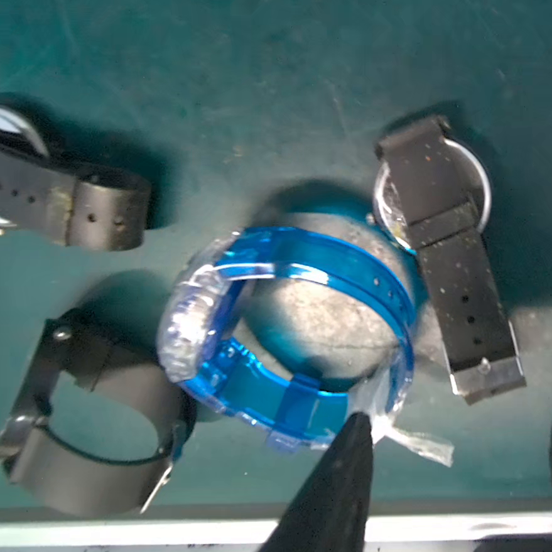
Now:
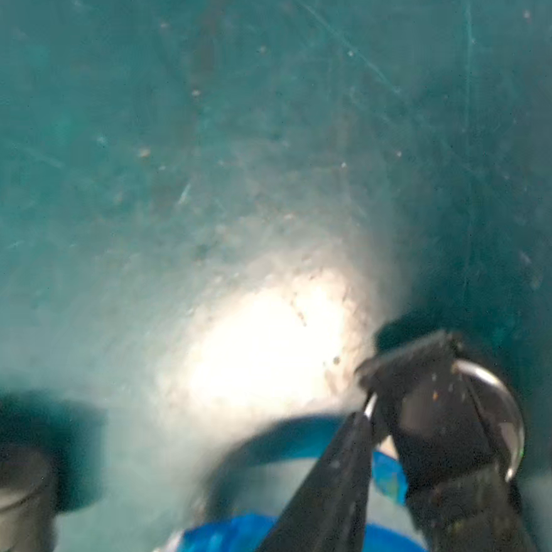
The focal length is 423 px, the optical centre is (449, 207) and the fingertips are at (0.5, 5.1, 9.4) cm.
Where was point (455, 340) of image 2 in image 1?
[442, 120]
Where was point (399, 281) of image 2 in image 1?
[410, 81]
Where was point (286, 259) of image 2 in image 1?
[331, 54]
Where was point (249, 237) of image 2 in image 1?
[308, 34]
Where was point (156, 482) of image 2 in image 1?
[219, 212]
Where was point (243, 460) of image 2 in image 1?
[283, 206]
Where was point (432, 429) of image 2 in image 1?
[425, 181]
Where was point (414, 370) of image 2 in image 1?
[413, 140]
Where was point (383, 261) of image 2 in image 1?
[400, 65]
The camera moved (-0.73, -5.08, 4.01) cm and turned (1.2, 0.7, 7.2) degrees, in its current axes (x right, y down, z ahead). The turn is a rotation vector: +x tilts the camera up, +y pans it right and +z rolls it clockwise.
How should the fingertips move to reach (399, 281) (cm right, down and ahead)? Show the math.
In image 1: (410, 81)
Lens distortion: small, but non-square pixels can throw off triangulation
Estimated depth ≈ 10.2 cm
Right of the camera ≈ -1.2 cm
Down from the camera ≈ 1.6 cm
Offset = (right, down, depth) - fingertips = (-1.2, 1.6, 10.2) - (0.5, 5.1, 9.4) = (-1.7, -3.5, 0.8) cm
Between the fingers? no
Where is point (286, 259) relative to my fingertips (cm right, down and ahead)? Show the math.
In image 1: (331, 54)
Lens distortion: small, but non-square pixels can throw off triangulation
Estimated depth ≈ 10.0 cm
Right of the camera = (x - centre x) * depth / focal length = (286 - 449) * 10.0 / 423 = -3.9 cm
Down from the camera = (y - centre y) * depth / focal length = (259 - 207) * 10.0 / 423 = 1.2 cm
Offset = (right, down, depth) - fingertips = (-3.9, 1.2, 10.0) - (0.5, 5.1, 9.4) = (-4.4, -3.9, 0.6) cm
Between the fingers? no
